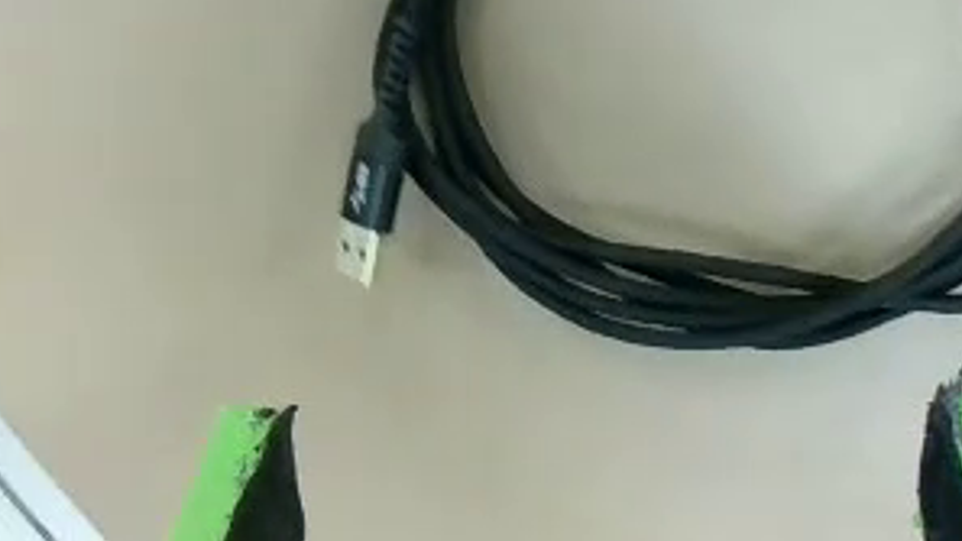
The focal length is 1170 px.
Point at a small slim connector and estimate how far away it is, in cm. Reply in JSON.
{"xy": [374, 186], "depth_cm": 24.7}
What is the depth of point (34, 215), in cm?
27.5
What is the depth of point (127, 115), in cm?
27.1
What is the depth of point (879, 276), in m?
0.254
